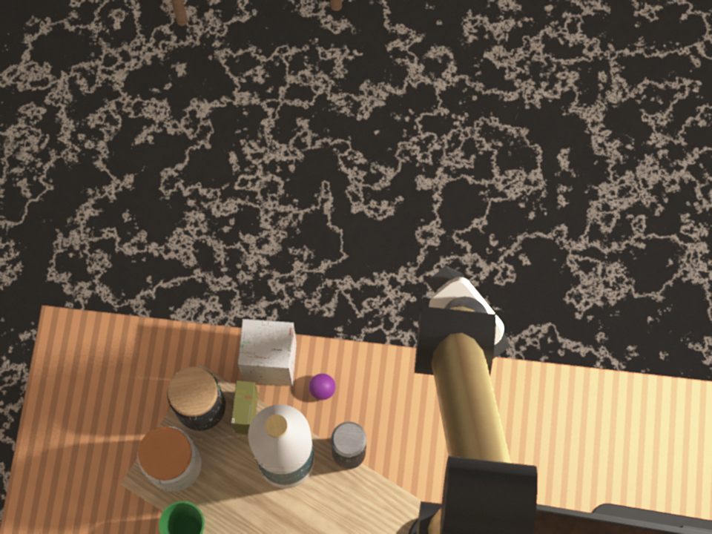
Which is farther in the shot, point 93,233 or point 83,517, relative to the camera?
point 93,233

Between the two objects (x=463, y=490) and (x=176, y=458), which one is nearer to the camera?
(x=463, y=490)

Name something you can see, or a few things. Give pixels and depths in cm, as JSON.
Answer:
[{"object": "jar", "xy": [169, 458], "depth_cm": 204.6}]

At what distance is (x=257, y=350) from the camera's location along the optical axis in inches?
82.02

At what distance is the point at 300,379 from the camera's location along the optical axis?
220.7 centimetres

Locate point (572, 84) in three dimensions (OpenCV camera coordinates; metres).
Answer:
(0.525, -0.441, 3.335)

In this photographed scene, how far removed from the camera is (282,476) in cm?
202.8

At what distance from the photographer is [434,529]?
1.751 meters

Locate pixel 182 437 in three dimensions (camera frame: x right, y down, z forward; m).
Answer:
(-0.260, 0.255, 2.055)

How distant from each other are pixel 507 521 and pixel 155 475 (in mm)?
854

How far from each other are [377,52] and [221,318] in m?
0.762

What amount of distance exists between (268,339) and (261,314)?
3.549ft

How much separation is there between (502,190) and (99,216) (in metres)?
0.952

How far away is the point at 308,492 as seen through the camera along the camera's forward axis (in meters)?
2.152

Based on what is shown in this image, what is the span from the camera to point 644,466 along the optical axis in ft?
7.115

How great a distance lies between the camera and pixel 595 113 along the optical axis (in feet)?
10.872

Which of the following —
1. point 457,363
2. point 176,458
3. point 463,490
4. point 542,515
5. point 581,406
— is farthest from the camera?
point 581,406

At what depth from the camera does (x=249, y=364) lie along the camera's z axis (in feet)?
6.814
